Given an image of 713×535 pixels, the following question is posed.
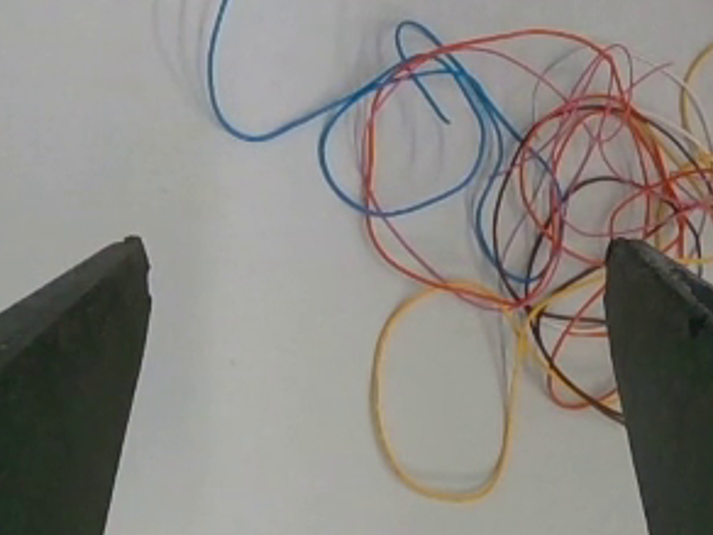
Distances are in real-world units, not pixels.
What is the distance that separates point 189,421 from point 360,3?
192 mm

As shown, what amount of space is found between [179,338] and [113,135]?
0.267 feet

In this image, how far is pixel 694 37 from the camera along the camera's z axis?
488mm

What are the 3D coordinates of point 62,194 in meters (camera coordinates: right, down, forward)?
(-0.109, -0.028, 0.356)

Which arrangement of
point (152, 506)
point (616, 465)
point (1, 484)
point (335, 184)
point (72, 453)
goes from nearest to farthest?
point (1, 484) < point (72, 453) < point (152, 506) < point (335, 184) < point (616, 465)

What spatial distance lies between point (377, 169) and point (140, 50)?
0.359ft

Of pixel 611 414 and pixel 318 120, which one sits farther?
pixel 611 414

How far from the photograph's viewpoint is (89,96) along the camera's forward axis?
0.365 meters

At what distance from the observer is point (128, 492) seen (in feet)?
1.150

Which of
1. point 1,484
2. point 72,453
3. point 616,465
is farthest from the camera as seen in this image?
point 616,465

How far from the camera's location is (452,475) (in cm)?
39.8

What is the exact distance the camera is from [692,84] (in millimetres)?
482

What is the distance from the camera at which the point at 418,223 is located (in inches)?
16.12

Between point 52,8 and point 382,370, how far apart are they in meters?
0.193

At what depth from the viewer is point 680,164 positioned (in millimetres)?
468

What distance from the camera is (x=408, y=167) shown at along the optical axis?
1.352ft

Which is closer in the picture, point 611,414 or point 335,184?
point 335,184

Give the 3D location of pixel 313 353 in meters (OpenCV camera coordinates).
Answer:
(-0.017, 0.033, 0.384)

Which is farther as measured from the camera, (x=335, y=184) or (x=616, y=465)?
(x=616, y=465)

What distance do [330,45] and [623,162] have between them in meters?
0.156

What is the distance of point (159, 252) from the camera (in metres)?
0.366

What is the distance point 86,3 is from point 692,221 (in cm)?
30.0

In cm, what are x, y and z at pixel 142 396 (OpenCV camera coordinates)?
(-7.7, 4.6, 35.7)
